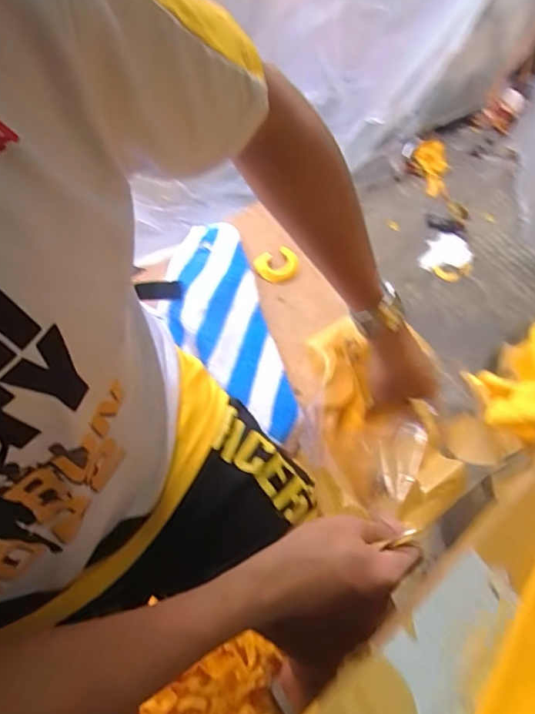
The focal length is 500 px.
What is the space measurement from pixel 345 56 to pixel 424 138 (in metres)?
0.633

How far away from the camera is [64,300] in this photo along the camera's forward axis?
0.691ft

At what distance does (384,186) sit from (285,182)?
1.034 m

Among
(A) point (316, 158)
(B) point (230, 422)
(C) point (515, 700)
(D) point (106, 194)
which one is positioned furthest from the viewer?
(B) point (230, 422)

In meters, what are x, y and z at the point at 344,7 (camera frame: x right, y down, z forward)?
(0.112, -0.506, 0.720)

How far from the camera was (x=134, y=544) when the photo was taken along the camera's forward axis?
40.0 cm

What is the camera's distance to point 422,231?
1266mm

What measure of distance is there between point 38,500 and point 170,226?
2.630 feet

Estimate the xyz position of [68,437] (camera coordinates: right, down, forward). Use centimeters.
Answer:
(-9.8, 4.0, 25.2)

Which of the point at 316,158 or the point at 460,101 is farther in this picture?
the point at 460,101

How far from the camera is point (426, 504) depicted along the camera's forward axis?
1.331 ft

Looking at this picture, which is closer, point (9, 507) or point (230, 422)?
point (9, 507)

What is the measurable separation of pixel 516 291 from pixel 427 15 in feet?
2.169

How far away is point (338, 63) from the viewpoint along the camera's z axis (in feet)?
2.573

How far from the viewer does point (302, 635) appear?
459 mm

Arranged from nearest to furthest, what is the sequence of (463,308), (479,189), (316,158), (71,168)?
(71,168) → (316,158) → (463,308) → (479,189)

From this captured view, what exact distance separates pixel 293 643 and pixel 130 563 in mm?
178

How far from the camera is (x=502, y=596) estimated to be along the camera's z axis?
275 millimetres

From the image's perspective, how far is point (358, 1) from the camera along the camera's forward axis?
0.721 meters

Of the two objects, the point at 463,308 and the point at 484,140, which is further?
the point at 484,140

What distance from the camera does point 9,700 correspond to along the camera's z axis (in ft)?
0.866

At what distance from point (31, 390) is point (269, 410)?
1.190 feet

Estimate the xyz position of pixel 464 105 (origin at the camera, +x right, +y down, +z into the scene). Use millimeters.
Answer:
(540, -688, 1351)
